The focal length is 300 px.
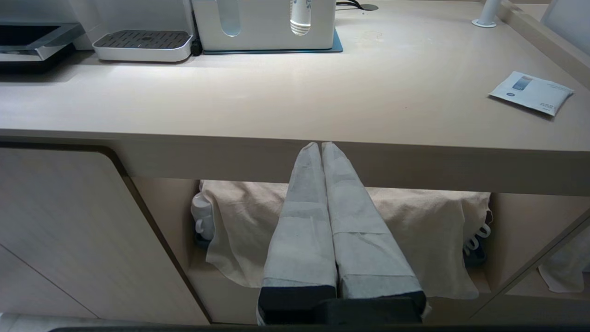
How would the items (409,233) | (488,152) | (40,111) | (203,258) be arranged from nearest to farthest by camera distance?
(488,152)
(40,111)
(409,233)
(203,258)

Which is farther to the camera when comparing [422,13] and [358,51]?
[422,13]

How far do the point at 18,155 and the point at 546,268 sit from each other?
3.980 ft

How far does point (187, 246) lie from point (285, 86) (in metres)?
0.512

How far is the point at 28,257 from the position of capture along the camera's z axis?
2.524 feet

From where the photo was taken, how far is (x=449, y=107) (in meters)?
0.498

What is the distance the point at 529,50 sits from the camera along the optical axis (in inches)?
25.89

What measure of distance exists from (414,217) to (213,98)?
539 millimetres

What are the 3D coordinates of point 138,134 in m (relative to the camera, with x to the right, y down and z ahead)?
(-0.233, -0.047, 0.447)

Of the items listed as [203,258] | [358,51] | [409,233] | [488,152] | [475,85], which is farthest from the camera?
[203,258]

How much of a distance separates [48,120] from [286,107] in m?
0.377

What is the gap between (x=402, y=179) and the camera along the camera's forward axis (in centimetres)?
48.1

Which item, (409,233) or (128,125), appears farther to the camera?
(409,233)

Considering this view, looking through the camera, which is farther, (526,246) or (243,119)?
(526,246)

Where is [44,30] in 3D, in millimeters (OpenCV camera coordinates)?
(-492, -265, 593)

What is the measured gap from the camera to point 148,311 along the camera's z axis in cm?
98.8

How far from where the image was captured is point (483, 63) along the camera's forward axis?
0.611 meters

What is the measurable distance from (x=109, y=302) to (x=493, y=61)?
4.059 feet

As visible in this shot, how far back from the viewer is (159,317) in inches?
40.05

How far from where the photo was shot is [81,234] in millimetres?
662

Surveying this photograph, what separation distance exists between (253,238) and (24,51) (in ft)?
1.961

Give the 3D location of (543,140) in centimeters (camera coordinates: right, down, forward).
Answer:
(36.1, -3.7, 43.8)

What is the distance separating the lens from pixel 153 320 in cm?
103.9
